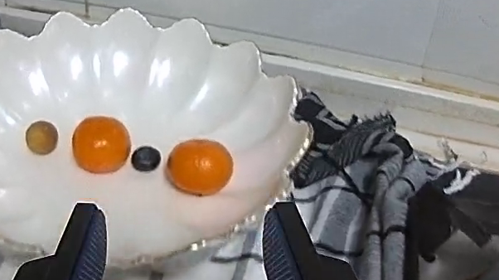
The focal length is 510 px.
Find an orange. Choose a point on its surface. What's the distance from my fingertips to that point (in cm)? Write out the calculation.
Where the fingertips would meet: pixel (188, 219), depth ~ 12.9 cm
Orange: pixel (197, 165), depth ~ 35.4 cm
Ahead = object depth - fingertip depth = 35.4 - 12.9 = 22.5 cm
Right of the fingertips ~ 0.8 cm
Down from the fingertips ~ 2.4 cm
Straight-line distance = sqrt(ahead**2 + right**2 + down**2) = sqrt(22.5**2 + 0.8**2 + 2.4**2) = 22.6 cm
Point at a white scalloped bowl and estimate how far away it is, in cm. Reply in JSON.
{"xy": [174, 86], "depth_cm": 46.3}
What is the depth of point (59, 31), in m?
0.460
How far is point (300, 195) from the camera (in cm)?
38.4
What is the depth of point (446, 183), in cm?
38.5
